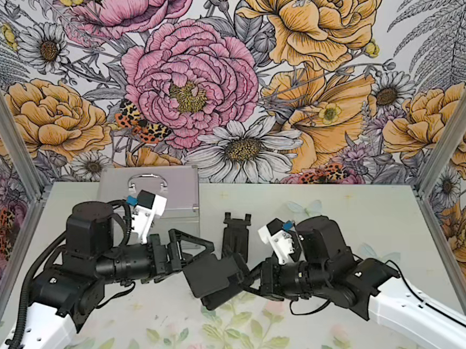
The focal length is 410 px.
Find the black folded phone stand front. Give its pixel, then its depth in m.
(236, 237), 1.029 m
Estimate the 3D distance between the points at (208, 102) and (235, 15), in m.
0.22
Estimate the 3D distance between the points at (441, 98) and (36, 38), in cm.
100.7
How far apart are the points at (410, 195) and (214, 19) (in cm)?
77.9
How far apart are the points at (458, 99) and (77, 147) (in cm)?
103.6
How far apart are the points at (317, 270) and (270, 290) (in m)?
0.09
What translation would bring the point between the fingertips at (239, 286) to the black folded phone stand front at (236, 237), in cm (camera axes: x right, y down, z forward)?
0.5, -8.5, 24.2
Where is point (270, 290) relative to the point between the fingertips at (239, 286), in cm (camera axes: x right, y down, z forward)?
4.4, -0.8, -10.1
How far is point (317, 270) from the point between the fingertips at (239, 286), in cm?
17.4
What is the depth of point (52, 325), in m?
0.49
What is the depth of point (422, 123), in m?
1.12
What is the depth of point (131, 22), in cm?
90.3
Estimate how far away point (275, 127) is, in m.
1.12
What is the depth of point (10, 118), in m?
1.08
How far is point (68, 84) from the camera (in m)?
1.01
